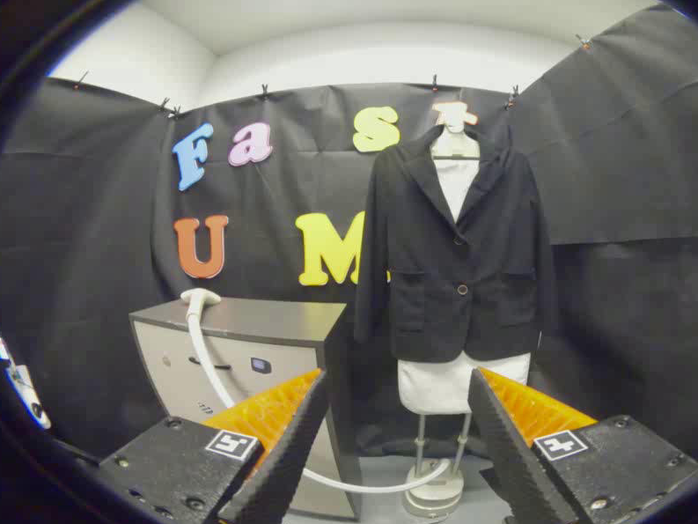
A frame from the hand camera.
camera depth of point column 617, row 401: 16 inches
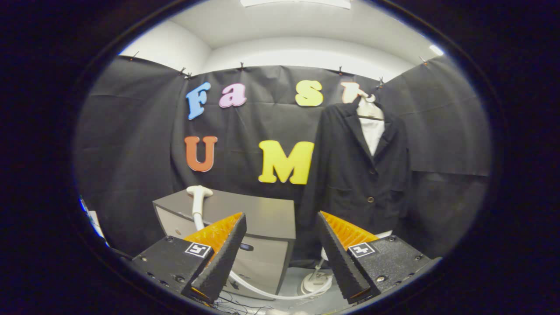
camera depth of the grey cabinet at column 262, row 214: 18 inches
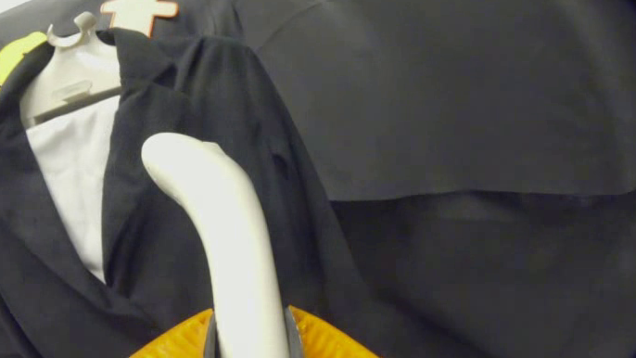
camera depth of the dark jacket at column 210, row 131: 11 inches
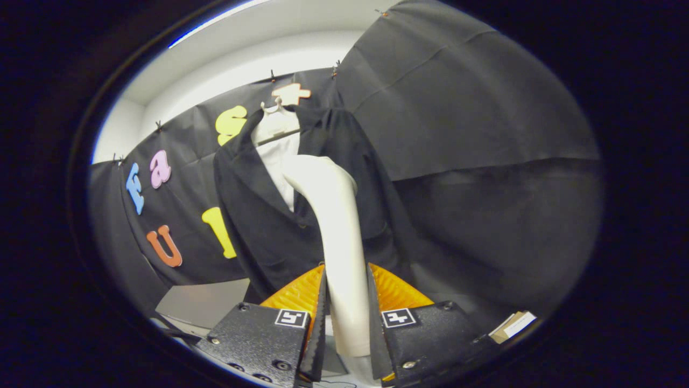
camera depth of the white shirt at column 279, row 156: 15 inches
